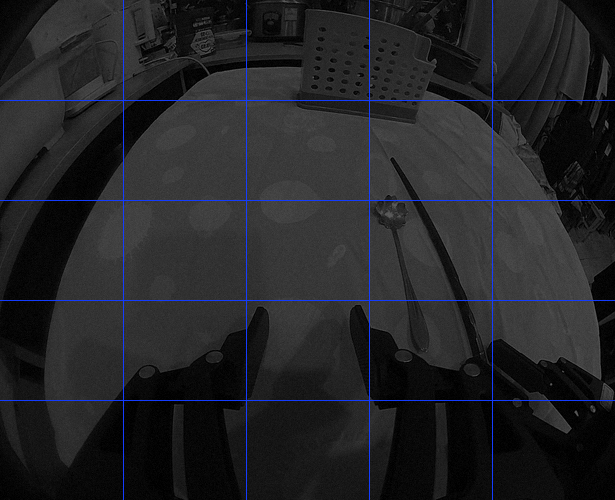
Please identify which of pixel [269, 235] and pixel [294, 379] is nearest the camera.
Pixel [294, 379].

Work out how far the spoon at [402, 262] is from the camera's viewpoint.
0.161 m.

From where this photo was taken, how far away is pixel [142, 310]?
0.124 m.

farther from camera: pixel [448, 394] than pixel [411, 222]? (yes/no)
No.

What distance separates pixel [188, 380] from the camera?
0.062 m.

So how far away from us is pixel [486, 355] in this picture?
0.122 m.

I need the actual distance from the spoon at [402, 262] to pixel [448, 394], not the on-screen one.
0.109 m.

